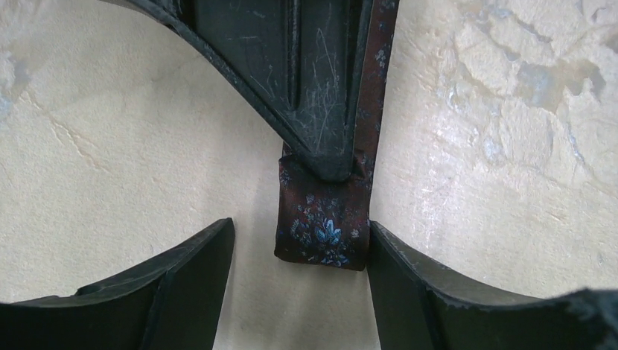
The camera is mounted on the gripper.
- Range to the short patterned stub at (322,230)?
- 12.2cm.
- which one closer to camera, the spot at (564,228) or the spot at (342,77)?
- The spot at (342,77).
- depth of the spot at (330,28)
- 10.3cm.
- For the log: distance between the short patterned stub at (322,230) and the spot at (564,228)?
- 12.8cm.
- When you look at this picture and think about how far things are from the camera, which would you say is nearer, the spot at (146,80) or the spot at (401,308)?
- The spot at (401,308).
- How far does the camera sit from the spot at (95,217)?
- 15.8cm.
- Between the spot at (330,28) and the spot at (342,77), what's the distance?
- 1.6cm.
- Find the depth of the spot at (418,319).
- 7.5cm.
